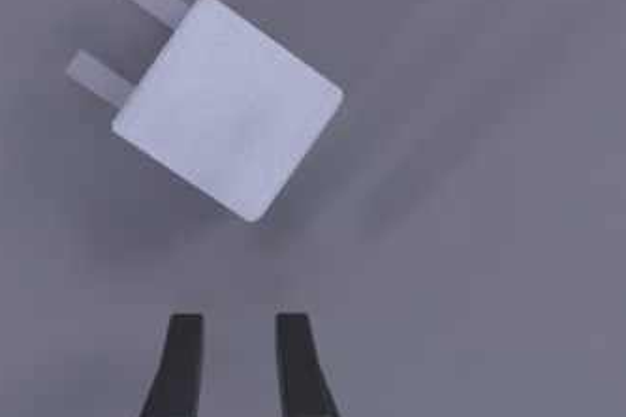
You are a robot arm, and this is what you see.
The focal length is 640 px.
to reach the plug near 215,100 the gripper should move how much each direction in its frame
A rough figure will do. Answer: Left 0 centimetres, up 6 centimetres and back 0 centimetres
In gripper terms, how much left/right and up/down until the tool tip points at point 619,173? A rough figure will do. Answer: Right 10 centimetres and up 3 centimetres
How far to go forward till I'm level with point 495,307? A rough figure will do. Answer: Roughly 2 centimetres
Sideways distance, fingertips to point 495,307? A rough figure will do. Answer: Right 7 centimetres
How far into the scene is point 619,173, counting from the camera? A rough figure will do. Answer: Roughly 17 centimetres
